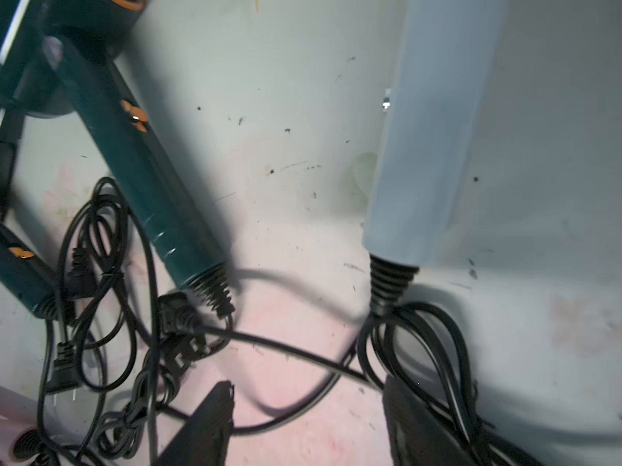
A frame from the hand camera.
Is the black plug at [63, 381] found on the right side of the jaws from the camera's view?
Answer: No
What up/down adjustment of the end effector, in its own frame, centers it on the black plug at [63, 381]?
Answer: Down 12.2 cm
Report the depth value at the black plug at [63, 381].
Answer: ~23.5 cm
